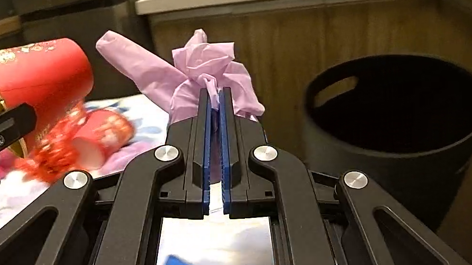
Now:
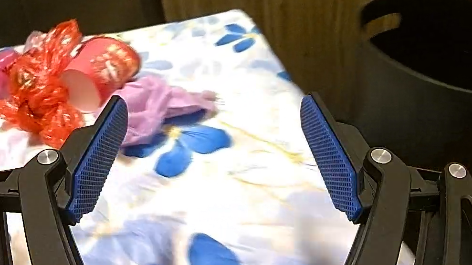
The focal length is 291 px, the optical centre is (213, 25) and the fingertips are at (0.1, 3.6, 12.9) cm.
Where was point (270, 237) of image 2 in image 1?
[223, 259]
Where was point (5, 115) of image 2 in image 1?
[26, 169]
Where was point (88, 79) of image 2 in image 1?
[94, 145]
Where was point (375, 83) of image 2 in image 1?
[311, 147]
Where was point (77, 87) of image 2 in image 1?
[85, 151]
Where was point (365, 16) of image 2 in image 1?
[318, 85]
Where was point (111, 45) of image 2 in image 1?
[111, 116]
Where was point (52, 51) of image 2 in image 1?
[64, 122]
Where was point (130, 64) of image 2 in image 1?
[126, 131]
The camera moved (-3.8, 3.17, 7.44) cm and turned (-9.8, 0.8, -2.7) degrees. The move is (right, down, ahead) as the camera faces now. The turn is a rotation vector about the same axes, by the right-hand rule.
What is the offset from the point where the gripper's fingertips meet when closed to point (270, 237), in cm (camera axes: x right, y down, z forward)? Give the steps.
In image 1: (223, 259)
Lens distortion: too large to triangulate
Depth ≈ 14.1 cm
Right of the camera ≈ 3.5 cm
Down from the camera ≈ 13.0 cm
Offset = (right, down, depth) - fingertips = (3.5, 13.0, 14.1) - (0.1, 3.6, 12.9) = (3.4, 9.4, 1.2) cm
Would closing now pinch that exact spot? no
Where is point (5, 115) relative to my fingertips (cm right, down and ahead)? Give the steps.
In image 1: (26, 169)
Lens distortion: too large to triangulate
Depth ≈ 23.7 cm
Right of the camera ≈ -21.9 cm
Down from the camera ≈ 9.4 cm
Offset = (right, down, depth) - fingertips = (-21.9, 9.4, 23.7) - (0.1, 3.6, 12.9) = (-22.0, 5.8, 10.8) cm
Would closing now pinch that exact spot? no
